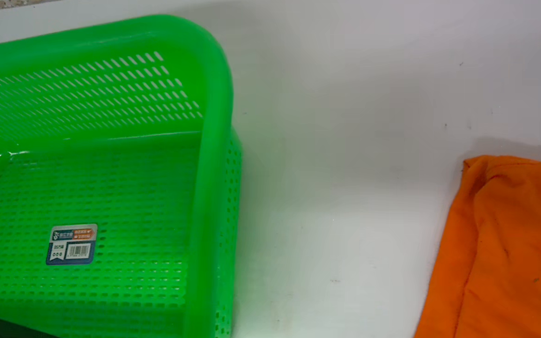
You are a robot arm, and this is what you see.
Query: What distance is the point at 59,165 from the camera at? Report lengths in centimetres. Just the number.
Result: 34.8
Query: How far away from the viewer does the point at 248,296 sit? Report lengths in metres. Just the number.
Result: 0.253
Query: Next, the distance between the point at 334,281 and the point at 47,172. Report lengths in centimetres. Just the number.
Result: 30.2
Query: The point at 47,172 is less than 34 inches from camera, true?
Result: yes
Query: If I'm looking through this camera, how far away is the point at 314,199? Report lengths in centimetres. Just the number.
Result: 25.7
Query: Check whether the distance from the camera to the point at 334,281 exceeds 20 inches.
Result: no
